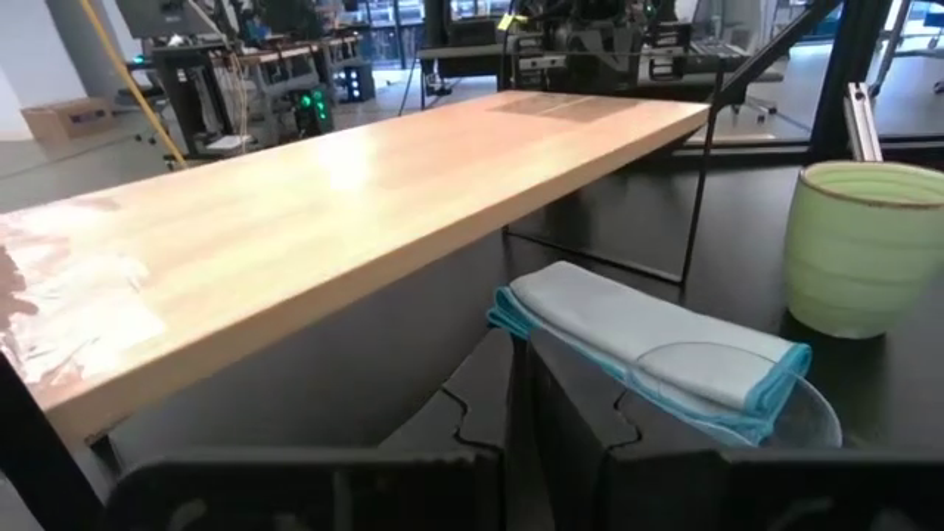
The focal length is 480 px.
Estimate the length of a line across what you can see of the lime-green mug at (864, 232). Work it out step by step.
Real span: about 12.3 cm
Edges: (864, 162), (864, 337)
Span in the image = 337 - 162 = 175 px
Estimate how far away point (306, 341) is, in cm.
37.9
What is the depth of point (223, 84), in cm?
404.0
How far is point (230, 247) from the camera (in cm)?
18.1
